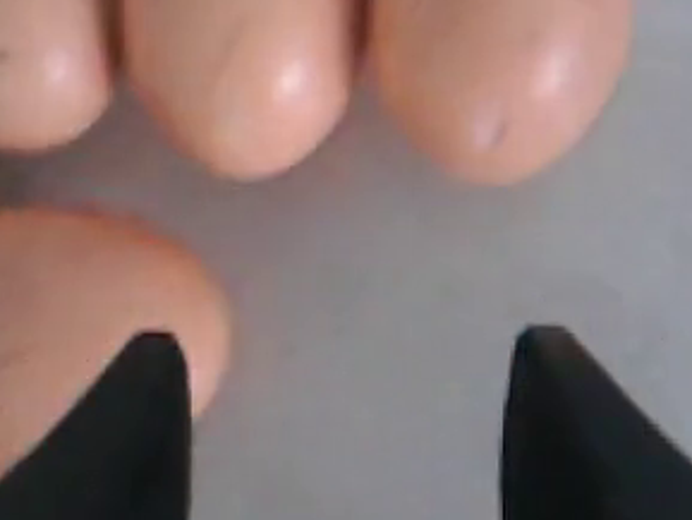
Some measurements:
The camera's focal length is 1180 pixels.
### distance from camera to the point at (542, 415), in millimeters? Tell me briefly.
Estimated at 104 millimetres.

### What's the range from the camera to the point at (300, 188), in millimeters? Tell me briefly.
Approximately 224 millimetres.

### Determine whether the point at (233, 202) is located at a distance greater than 400 millimetres from the camera. (Y/N)
N.

### Please report the distance between the lens and the point at (140, 180). (in millimeters) Tell me briefly.
It's 229 millimetres away.

### How far away from the viewer does the point at (494, 461) sit, in millimeters? Tell me briefly.
I'd say 216 millimetres.

